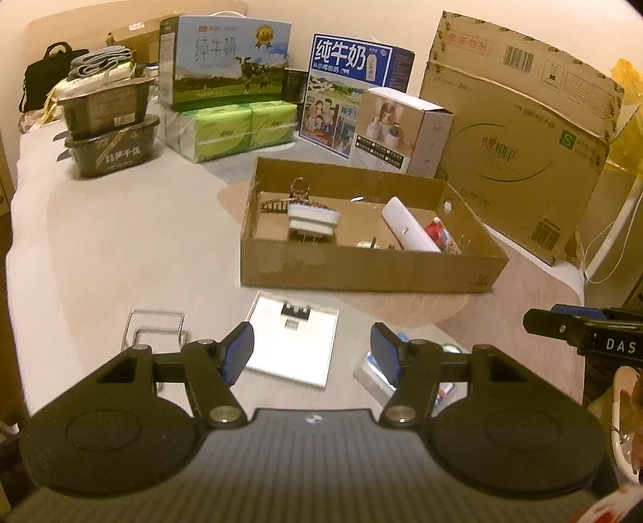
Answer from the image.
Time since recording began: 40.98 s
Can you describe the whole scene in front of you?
A pale table holds an open, shallow cardboard box with a few small items in it, and a flat white item lies in front of it. Cartons, a green package and stacked plastic containers are gathered towards the back. Your black gripper fills the bottom of the view, and part of another black device shows at the right edge.

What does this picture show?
It shows a cluttered light-coloured table with an open cardboard box, several packages and food containers, seen from above a black gripper.

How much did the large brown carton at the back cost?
I can't tell from the photo.

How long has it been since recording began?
It has been 40.98 seconds since recording began.

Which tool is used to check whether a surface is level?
A spirit level.

Which of the long white case located at (x=408, y=231) or the shallow cardboard box located at (x=361, y=270) is the shorter distance from the camera?
the shallow cardboard box

